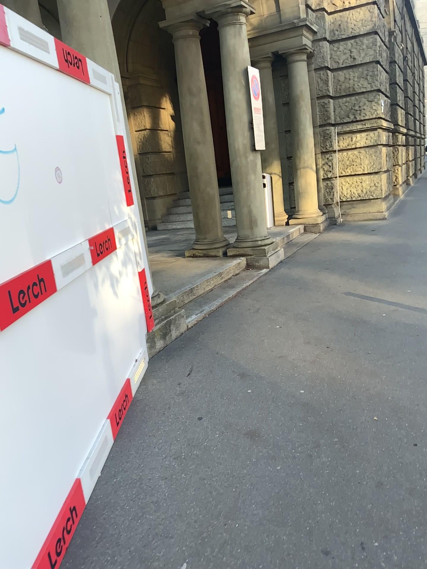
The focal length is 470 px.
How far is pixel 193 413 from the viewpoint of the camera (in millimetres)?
2854

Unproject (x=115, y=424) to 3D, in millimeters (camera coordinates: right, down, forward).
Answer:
(-565, 855, 2760)

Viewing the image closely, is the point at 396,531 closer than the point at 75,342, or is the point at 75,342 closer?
the point at 396,531

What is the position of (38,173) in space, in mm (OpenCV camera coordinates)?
(-746, -448, 2020)

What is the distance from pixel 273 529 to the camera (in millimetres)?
1907

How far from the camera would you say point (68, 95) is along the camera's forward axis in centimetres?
248

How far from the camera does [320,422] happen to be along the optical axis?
8.59ft

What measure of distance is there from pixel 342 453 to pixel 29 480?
1.45 m

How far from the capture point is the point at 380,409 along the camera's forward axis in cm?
268

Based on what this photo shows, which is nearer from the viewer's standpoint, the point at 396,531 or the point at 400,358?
the point at 396,531

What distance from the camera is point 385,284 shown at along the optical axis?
490cm

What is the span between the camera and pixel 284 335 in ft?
12.8

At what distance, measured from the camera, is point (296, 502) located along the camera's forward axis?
204 centimetres

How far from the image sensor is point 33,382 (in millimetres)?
1830

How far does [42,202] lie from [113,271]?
1029mm

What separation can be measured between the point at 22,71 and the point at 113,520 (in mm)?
1937

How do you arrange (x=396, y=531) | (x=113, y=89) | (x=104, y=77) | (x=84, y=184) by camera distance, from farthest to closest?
(x=113, y=89)
(x=104, y=77)
(x=84, y=184)
(x=396, y=531)

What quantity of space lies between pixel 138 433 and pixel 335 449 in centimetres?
110

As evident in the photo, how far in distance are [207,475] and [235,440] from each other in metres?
0.32

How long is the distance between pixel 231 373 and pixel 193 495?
4.09 feet

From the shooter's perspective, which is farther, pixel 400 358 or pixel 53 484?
pixel 400 358

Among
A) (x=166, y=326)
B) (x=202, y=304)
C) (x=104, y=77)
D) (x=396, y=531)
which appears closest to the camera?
(x=396, y=531)

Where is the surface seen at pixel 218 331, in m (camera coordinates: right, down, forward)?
(0.05, 0.47, 4.17)
